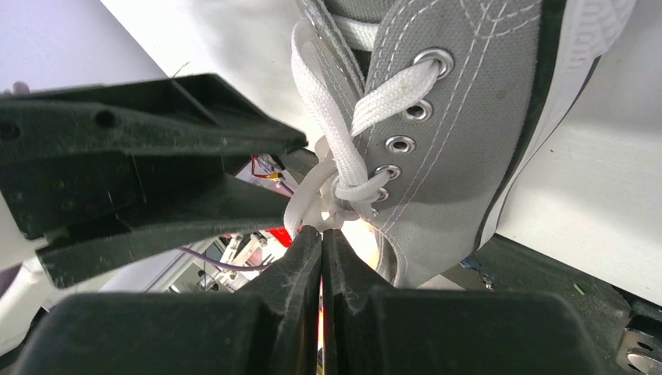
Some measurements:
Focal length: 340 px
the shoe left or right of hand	right
